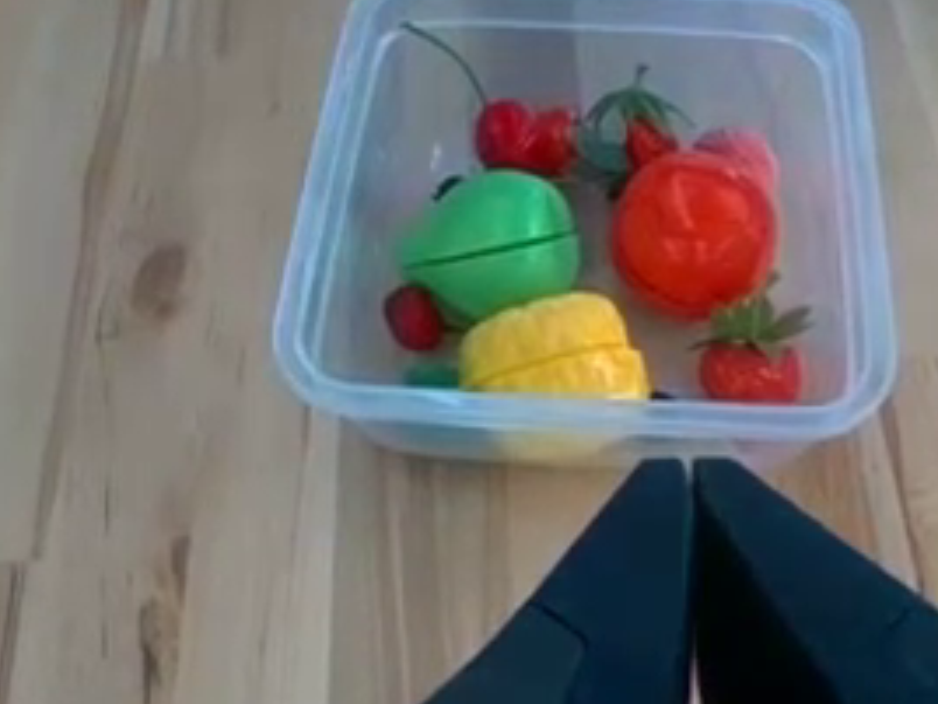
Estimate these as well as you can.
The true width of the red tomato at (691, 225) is five centimetres.
